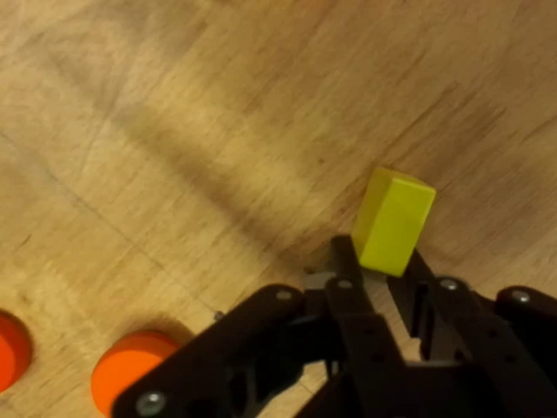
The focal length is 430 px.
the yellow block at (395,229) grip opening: 24 mm
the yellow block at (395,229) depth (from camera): 146 mm
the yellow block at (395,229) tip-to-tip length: 36 mm
